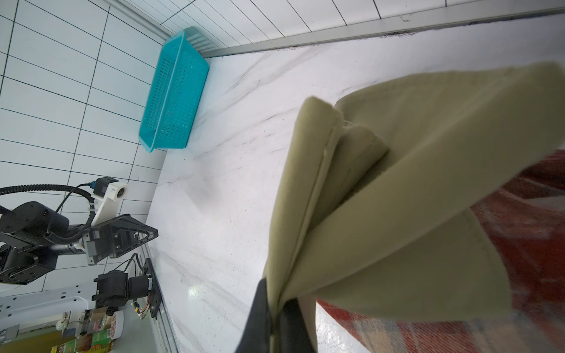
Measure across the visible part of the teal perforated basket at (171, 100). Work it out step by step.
Actual size ≈ 30.3 cm
Edges: (160, 148), (189, 43)
Apparent size = √((189 - 160)² + (148 - 43)²) = 109 px
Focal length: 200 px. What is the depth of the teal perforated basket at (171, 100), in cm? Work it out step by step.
Depth = focal length · actual size / apparent size = 200 · 30.3 / 109 = 55.6 cm
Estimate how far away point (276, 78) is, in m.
0.403
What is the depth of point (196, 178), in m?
0.562
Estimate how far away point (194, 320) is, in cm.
45.0
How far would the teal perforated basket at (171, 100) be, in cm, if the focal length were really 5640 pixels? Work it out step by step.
Depth = focal length · actual size / apparent size = 5640 · 30.3 / 109 = 1567.8 cm
